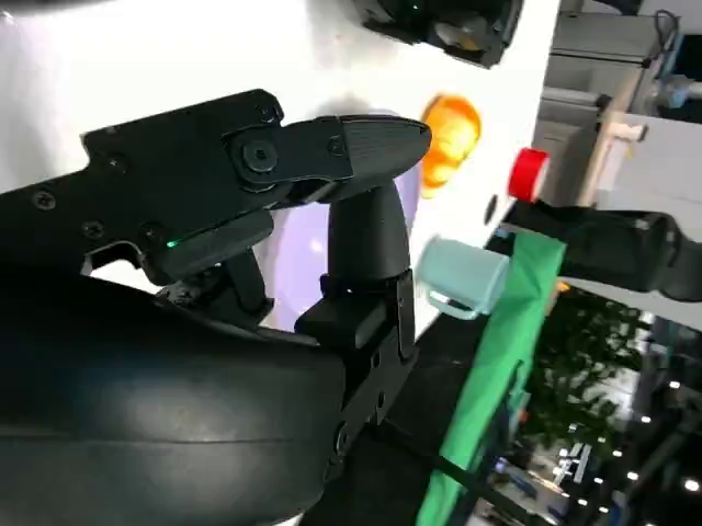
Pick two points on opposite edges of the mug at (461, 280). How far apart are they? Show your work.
True size ~ 11.0 cm
Edges: (418, 268), (501, 292)
Apparent size = sqrt((501 - 418)**2 + (292 - 268)**2) = 86 px
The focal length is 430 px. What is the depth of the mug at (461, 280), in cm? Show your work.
Depth = focal length * true size / apparent size = 430 * 11.0 / 86 = 55.0 cm
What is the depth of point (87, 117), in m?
0.168
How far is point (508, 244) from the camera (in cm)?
120.3
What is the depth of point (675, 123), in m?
1.822
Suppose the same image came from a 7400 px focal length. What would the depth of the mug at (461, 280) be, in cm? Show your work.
Depth = focal length * true size / apparent size = 7400 * 11.0 / 86 = 946.5 cm
